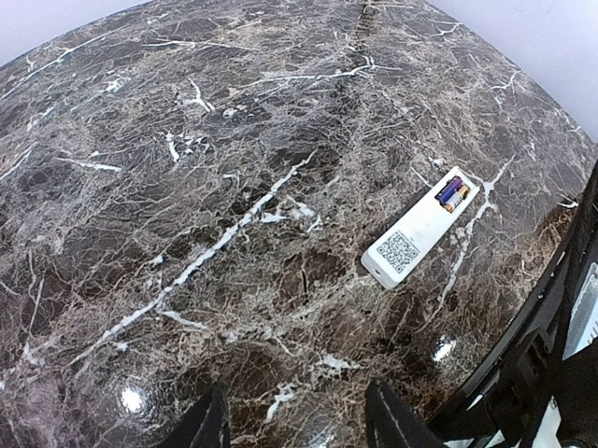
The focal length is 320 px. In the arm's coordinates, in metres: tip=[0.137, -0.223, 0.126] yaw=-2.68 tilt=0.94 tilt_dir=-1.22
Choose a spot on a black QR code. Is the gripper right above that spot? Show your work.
Black QR code: pixel (397, 249)
Where the gripper would land: (271, 391)
Error right in the picture ≈ 0.091 m
Error up in the picture ≈ 0.100 m
Picture right, in the arm's axes = (cos(yaw), sin(yaw)) = (cos(-2.68), sin(-2.68)) = (-0.895, -0.445)
Picture up, in the arm's axes = (-sin(yaw), cos(yaw)) = (0.445, -0.895)
Move = error right × picture right + error up × picture up = 0.091 × (-0.895, -0.445) + 0.100 × (0.445, -0.895) = (-0.037, -0.130) m
Goal = tip + move = (0.137, -0.223) + (-0.037, -0.130) = (0.100, -0.353) m
Length of the move = √((-0.037)² + (-0.130)²) = 0.135 m
Lined up (within 0.02 m)? 0.135 ≥ 0.02, so no
